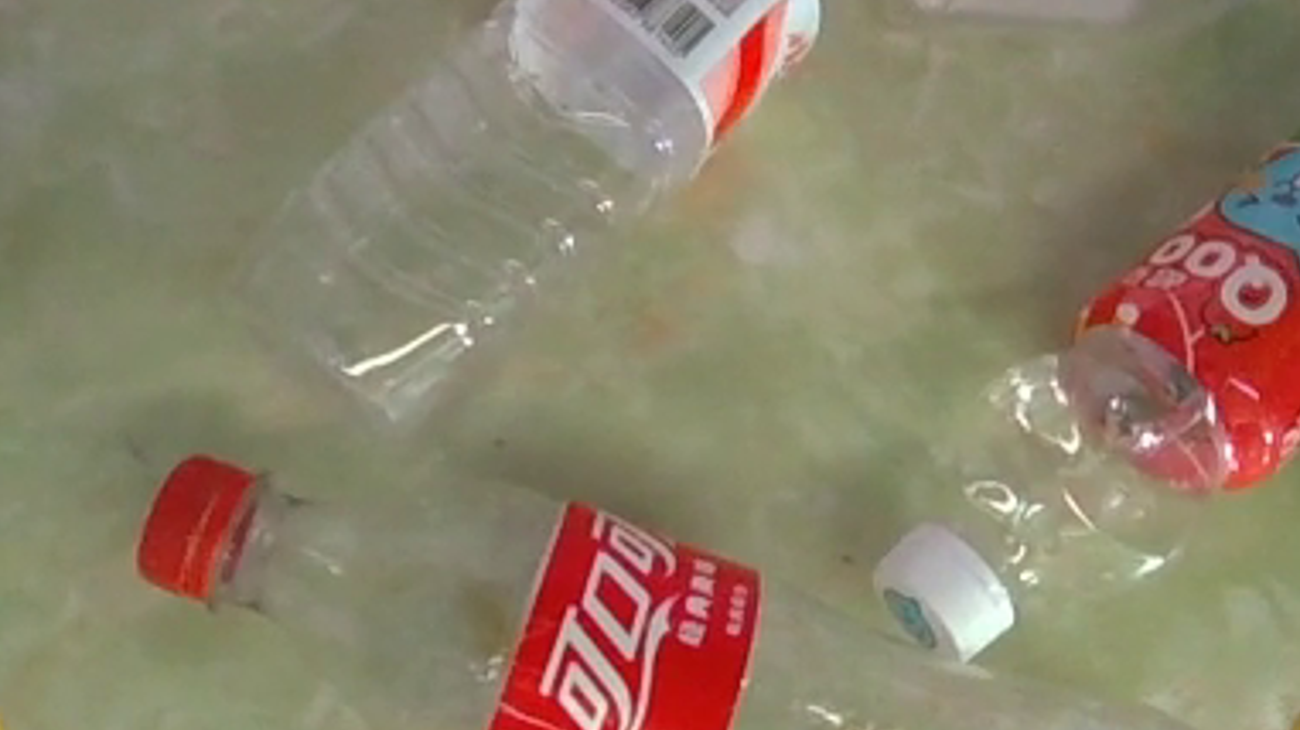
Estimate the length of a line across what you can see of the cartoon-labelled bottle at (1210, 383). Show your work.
True size ≈ 5.8 cm
Opposite edges: (1122, 278), (1277, 464)
Size in the image = √((1277 - 1122)² + (464 - 278)²) = 242 px
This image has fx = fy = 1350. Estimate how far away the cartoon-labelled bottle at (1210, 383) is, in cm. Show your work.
Distance = focal length × true size / size in the image = 1350 × 5.8 / 242 = 32.4 cm
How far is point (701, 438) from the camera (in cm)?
35.1
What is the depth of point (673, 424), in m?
0.351
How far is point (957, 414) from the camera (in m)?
0.365
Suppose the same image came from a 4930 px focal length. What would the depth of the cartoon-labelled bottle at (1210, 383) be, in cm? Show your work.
Distance = focal length × true size / size in the image = 4930 × 5.8 / 242 = 118.2 cm
